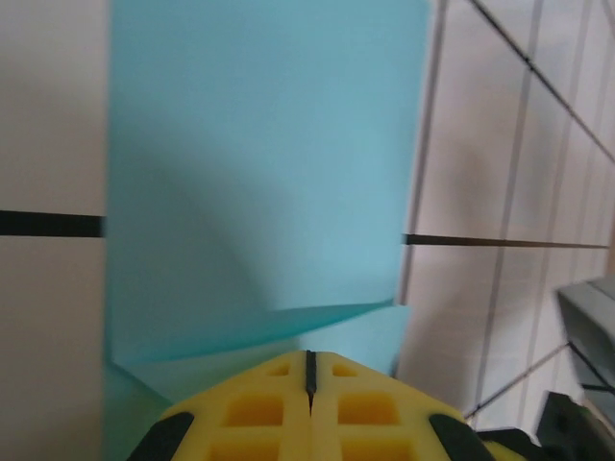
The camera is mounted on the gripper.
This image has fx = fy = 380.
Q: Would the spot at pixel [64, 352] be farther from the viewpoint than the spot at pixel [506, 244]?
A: No
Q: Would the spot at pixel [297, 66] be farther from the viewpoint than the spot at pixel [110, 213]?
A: Yes
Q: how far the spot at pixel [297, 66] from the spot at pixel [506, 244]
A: Around 7.1 inches, point to point.
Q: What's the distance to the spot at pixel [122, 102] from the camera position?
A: Roughly 2.7 inches from the viewpoint.
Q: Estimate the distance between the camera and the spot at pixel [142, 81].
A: Approximately 2.8 inches.
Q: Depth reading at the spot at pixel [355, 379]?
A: Approximately 3.0 inches.
